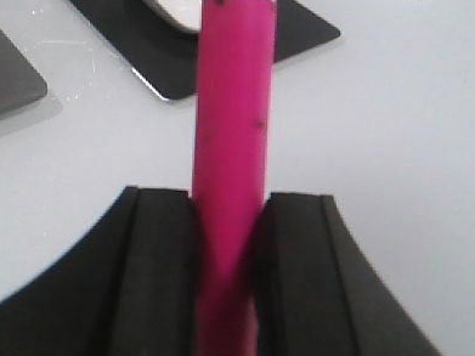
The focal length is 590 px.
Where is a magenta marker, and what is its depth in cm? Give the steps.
Pixel: (241, 6)
Opposite edges: (192, 192), (263, 196)
Size in the image = √((263 − 192)² + (196 − 192)²) = 71 px
Real size ≈ 1.3 cm
Depth = focal length × real size ÷ size in the image = 590 × 1.3 ÷ 71 = 10.8 cm
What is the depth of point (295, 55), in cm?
44.8
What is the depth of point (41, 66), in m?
0.419
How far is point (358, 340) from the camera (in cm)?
7.6
